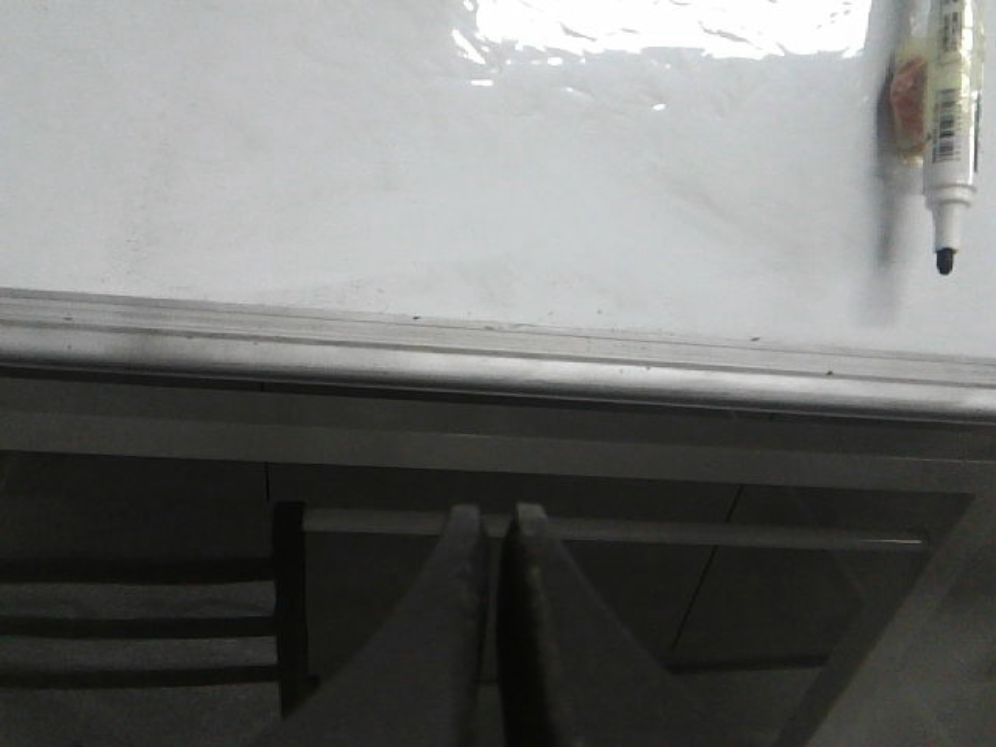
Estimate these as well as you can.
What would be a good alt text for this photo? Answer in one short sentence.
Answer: A gripper points toward the metal edge of a shiny white surface with an uncapped marker on the right.
Would moving the gripper 26cm in its pointing direction leave it still before the marker at x=950, y=109? (Y/N)
Answer: N
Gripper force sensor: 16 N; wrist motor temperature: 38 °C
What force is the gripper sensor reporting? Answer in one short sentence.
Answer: The gripper force sensor reports 16 N.
How much left-right adjustment before the fingers are lined up with the marker at x=950, y=109? Tell me briefly.
Answer: From here, 13.6cm right.
How far do you have to raise or lower the gripper, in its own frame, to point straight at the marker at x=950, y=109? Tell me briefly.
Answer: Approximately 5.6cm up.
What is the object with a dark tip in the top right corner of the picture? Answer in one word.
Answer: Marker
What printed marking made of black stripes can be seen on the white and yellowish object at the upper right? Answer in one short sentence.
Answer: It has a barcode printed on it.
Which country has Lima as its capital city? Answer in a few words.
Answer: Peru, in South America
